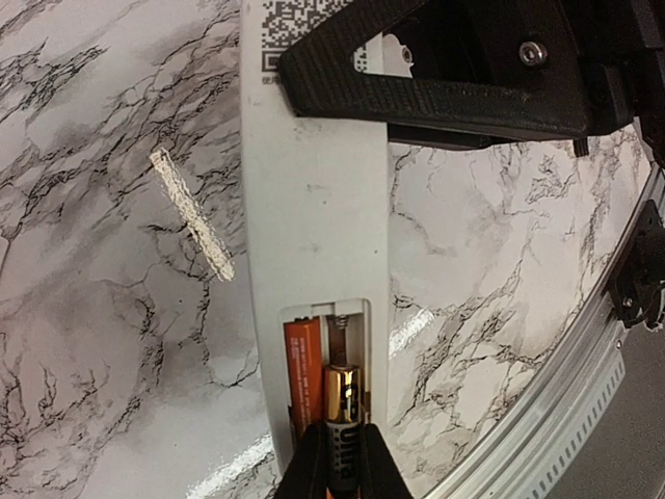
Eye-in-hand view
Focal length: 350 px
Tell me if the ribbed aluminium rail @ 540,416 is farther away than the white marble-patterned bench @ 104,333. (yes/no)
Yes
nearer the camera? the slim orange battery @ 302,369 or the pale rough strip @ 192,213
The slim orange battery
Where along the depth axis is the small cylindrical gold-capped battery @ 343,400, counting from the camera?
87 mm
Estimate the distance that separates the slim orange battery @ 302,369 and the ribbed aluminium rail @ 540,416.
266 mm
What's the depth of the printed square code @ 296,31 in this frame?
69 mm
